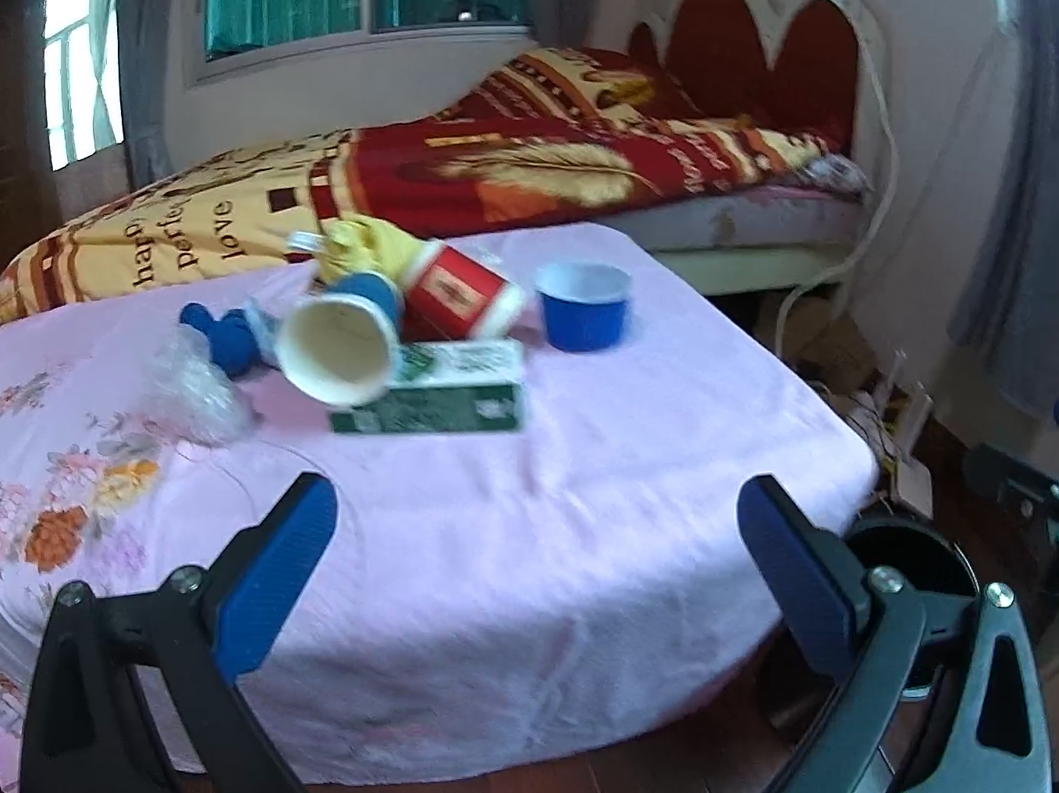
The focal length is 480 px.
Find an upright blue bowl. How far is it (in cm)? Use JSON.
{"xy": [584, 303], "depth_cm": 35.2}
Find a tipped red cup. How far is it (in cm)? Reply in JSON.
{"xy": [461, 295], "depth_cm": 33.5}
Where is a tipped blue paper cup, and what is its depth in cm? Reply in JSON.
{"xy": [344, 340], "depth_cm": 26.6}
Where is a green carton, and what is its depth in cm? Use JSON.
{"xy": [438, 394], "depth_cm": 28.7}
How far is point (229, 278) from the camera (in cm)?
57.1
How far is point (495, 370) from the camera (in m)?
0.293
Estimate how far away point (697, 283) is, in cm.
87.4
